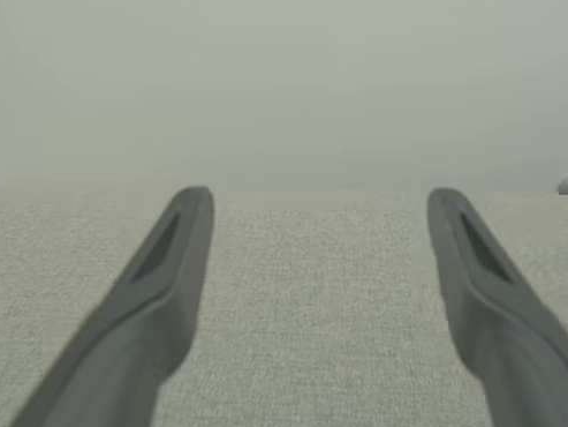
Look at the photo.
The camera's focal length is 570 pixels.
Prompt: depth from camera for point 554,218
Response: 37.6cm

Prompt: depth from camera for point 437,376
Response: 25.7cm

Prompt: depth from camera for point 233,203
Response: 41.9cm

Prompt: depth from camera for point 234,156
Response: 76.6cm

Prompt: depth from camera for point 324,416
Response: 24.4cm

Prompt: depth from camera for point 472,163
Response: 70.9cm

